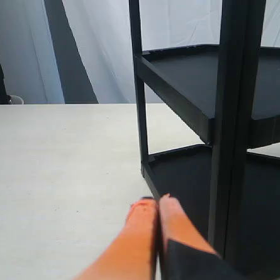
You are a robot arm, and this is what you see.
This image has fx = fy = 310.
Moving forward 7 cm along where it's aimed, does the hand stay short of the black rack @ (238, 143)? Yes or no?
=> yes
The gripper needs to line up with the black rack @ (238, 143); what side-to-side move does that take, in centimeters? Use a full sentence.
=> The horizontal offset in the image from the tool tip to the black rack @ (238, 143) is 5.3 cm right.
